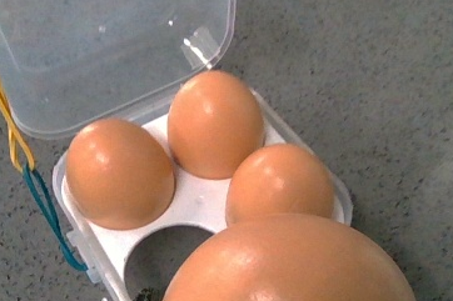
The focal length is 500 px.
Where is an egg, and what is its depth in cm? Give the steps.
Position in the image: (214, 124)
Endpoints: (176, 161), (249, 88)
Size in the image = sqrt((249 - 176)^2 + (161 - 88)^2) = 103 px
True size ≈ 4.3 cm
Depth = focal length * true size / size in the image = 500 * 4.3 / 103 = 20.9 cm
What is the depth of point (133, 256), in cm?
19.4
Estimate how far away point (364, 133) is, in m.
0.265
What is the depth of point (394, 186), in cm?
24.6
